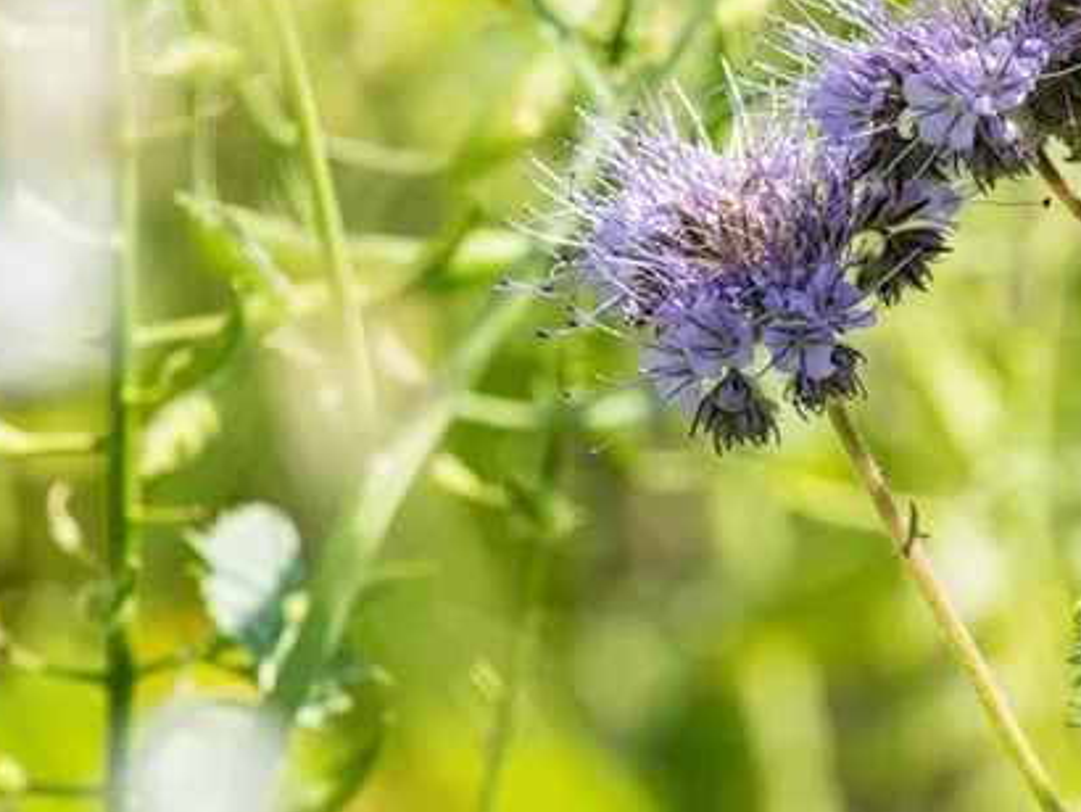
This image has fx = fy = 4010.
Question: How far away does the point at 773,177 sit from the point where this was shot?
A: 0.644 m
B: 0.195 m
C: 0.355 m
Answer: C

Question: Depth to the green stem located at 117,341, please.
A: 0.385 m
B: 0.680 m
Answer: A

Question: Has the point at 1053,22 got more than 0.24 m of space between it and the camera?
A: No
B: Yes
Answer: B

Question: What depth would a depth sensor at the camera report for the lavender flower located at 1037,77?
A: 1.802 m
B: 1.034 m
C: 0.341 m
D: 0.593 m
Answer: C

